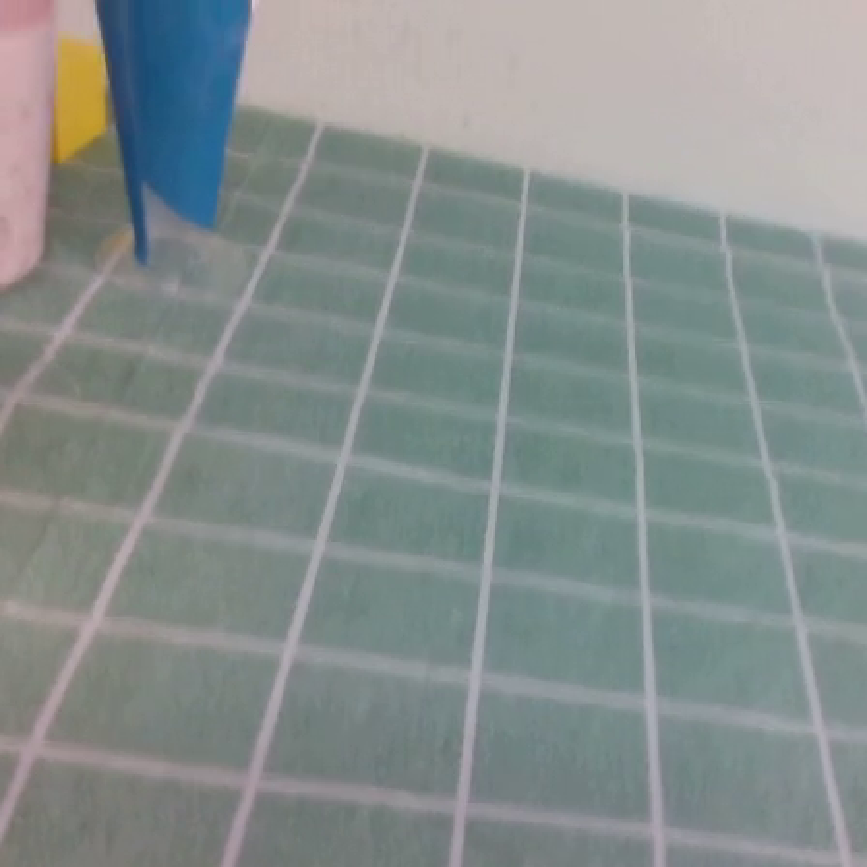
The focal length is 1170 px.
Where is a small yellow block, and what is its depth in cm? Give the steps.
Location: (80, 62)
Edges: (81, 41), (81, 148)
Span in the image = 148 − 41 = 107 px
Real span ≈ 4.4 cm
Depth = focal length × real span ÷ span in the image = 1170 × 4.4 ÷ 107 = 48.1 cm
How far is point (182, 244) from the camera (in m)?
0.433
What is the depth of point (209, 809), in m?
0.268
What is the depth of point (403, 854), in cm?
27.1
